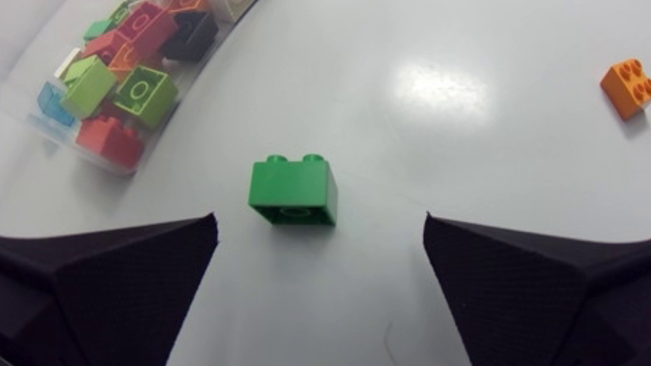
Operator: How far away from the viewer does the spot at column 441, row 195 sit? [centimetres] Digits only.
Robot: 14.8
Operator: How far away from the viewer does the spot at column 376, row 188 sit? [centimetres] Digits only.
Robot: 15.5
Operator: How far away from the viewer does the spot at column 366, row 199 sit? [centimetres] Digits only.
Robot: 15.4
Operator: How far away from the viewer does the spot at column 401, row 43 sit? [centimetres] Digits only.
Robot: 18.4
